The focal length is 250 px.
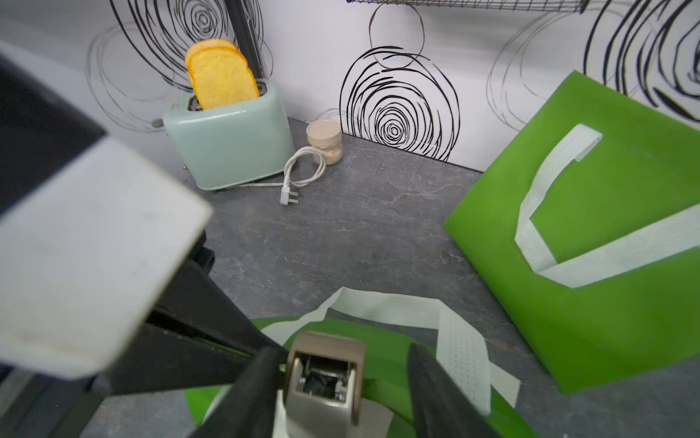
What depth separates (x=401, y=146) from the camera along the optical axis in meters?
0.64

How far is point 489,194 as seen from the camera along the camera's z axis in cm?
34.2

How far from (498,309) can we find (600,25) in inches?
15.98

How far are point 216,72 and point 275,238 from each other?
0.29 m

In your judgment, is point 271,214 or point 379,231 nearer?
point 379,231

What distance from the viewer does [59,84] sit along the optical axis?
425 mm

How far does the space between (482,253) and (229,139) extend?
1.566 feet

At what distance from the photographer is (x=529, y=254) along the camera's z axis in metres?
0.29

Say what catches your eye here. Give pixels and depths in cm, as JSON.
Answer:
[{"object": "stapler", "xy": [326, 373], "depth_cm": 8.7}]

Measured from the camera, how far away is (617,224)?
227 mm

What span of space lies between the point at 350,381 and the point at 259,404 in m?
0.03

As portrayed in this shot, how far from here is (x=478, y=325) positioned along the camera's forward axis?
34.2cm

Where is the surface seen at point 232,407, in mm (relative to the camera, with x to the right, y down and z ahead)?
(-30, 47, 66)

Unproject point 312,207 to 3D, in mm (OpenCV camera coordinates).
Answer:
(-62, -20, 505)

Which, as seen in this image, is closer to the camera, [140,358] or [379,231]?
[140,358]

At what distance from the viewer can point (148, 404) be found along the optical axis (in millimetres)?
310

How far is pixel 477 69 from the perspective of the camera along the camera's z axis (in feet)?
1.51

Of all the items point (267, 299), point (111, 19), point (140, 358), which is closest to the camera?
point (140, 358)
